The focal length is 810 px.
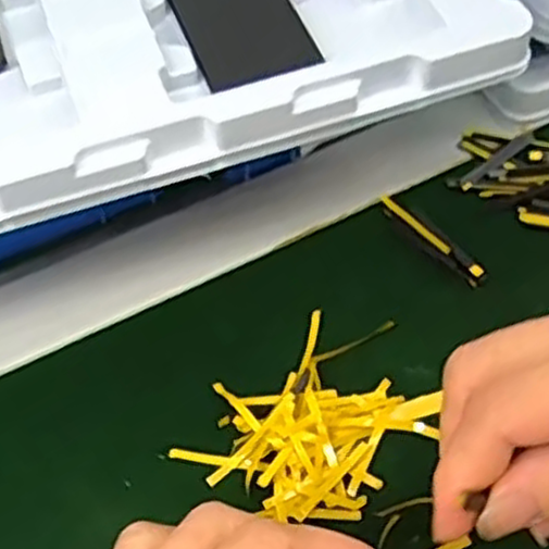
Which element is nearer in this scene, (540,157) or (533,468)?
(533,468)

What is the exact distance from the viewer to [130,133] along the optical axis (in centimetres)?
27.5

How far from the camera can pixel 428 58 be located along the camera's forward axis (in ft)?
0.961

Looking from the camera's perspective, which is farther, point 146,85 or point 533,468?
point 146,85

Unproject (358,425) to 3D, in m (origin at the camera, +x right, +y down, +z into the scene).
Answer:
(0.030, 0.054, 0.288)

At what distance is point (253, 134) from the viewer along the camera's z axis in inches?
11.14

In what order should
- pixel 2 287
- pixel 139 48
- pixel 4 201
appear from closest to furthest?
pixel 4 201 < pixel 139 48 < pixel 2 287

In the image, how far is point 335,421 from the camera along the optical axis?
0.291m

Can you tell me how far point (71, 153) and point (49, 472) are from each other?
0.112 metres

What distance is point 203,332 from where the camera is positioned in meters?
0.322

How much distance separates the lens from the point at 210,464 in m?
0.285

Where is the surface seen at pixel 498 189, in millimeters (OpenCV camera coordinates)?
(94, -34, 357)

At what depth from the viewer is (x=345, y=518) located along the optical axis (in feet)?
0.882

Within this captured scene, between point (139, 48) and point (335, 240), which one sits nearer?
point (139, 48)

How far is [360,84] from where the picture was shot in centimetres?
29.2

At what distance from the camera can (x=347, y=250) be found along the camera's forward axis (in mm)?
343

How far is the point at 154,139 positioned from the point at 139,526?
4.98 inches

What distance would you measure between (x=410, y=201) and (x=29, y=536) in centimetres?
20.3

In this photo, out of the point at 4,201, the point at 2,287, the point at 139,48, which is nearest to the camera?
the point at 4,201

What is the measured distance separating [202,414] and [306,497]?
52 mm

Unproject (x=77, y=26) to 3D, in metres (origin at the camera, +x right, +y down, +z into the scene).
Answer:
(-0.071, -0.088, 0.306)

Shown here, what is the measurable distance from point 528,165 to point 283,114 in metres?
0.133

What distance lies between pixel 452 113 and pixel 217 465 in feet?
0.652
